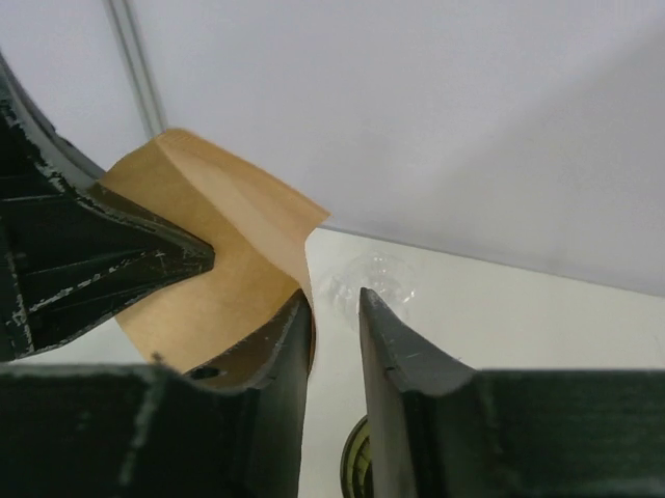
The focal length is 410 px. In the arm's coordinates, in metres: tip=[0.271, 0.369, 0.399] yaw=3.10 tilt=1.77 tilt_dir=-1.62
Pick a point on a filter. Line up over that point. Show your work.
Filter: pixel (223, 280)
Spot straight below the gripper: (347, 489)
Error right in the picture ≈ -0.049 m
Error up in the picture ≈ 0.023 m
Picture right, in the arm's axes = (cos(yaw), sin(yaw)) = (cos(3.10), sin(3.10)) = (-0.999, 0.042)
Picture up, in the arm's axes = (-sin(yaw), cos(yaw)) = (-0.042, -0.999)
Move = error right · picture right + error up · picture up = -0.049 · (-0.999, 0.042) + 0.023 · (-0.042, -0.999) = (0.048, -0.025) m
Target = tip + move = (0.271, 0.369) + (0.048, -0.025) = (0.319, 0.344) m
Distance to move = √(0.048² + (-0.025)²) = 0.054 m
Lined up to begin with (within 0.02 m)? 0.054 ≥ 0.02, so no
